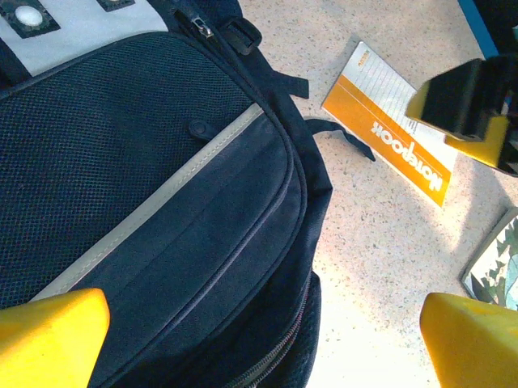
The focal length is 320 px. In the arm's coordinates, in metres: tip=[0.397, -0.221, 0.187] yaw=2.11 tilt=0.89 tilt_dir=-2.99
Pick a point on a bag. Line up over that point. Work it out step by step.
Bag: pixel (166, 185)
Going straight down, the gripper lands at: (188, 304)
Error right in the image ≈ -0.020 m
Error up in the image ≈ 0.070 m
Image right, in the arm's axes = (cos(yaw), sin(yaw)) = (cos(2.11), sin(2.11)) = (-0.513, 0.858)
Image up, in the arm's axes = (-sin(yaw), cos(yaw)) = (-0.858, -0.513)
Move = error right × image right + error up × image up = -0.020 × (-0.513, 0.858) + 0.070 × (-0.858, -0.513) = (-0.050, -0.053) m
Goal = tip + move = (0.397, -0.221) + (-0.050, -0.053) = (0.347, -0.274) m
Distance to move = √((-0.050)² + (-0.053)²) = 0.073 m
Lined up before moving (within 0.02 m)? 0.073 ≥ 0.02, so no
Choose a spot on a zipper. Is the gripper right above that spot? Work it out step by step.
Zipper: pixel (263, 364)
Going straight down, the gripper lands at: (188, 304)
Error right in the image ≈ 0.045 m
Error up in the image ≈ -0.033 m
Image right, in the arm's axes = (cos(yaw), sin(yaw)) = (cos(2.11), sin(2.11)) = (-0.513, 0.858)
Image up, in the arm's axes = (-sin(yaw), cos(yaw)) = (-0.858, -0.513)
Move = error right × image right + error up × image up = 0.045 × (-0.513, 0.858) + (-0.033) × (-0.858, -0.513) = (0.005, 0.056) m
Goal = tip + move = (0.397, -0.221) + (0.005, 0.056) = (0.402, -0.165) m
Distance to move = √(0.005² + 0.056²) = 0.056 m
Lined up (within 0.02 m)? 0.056 ≥ 0.02, so no
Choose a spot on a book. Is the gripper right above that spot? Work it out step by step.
Book: pixel (367, 100)
Going straight down, the gripper lands at: (188, 304)
Error right in the image ≈ 0.216 m
Error up in the image ≈ 0.241 m
Image right, in the arm's axes = (cos(yaw), sin(yaw)) = (cos(2.11), sin(2.11)) = (-0.513, 0.858)
Image up, in the arm's axes = (-sin(yaw), cos(yaw)) = (-0.858, -0.513)
Move = error right × image right + error up × image up = 0.216 × (-0.513, 0.858) + 0.241 × (-0.858, -0.513) = (-0.318, 0.062) m
Goal = tip + move = (0.397, -0.221) + (-0.318, 0.062) = (0.079, -0.159) m
Distance to move = √((-0.318)² + 0.062²) = 0.324 m
Lined up (within 0.02 m)? 0.324 ≥ 0.02, so no
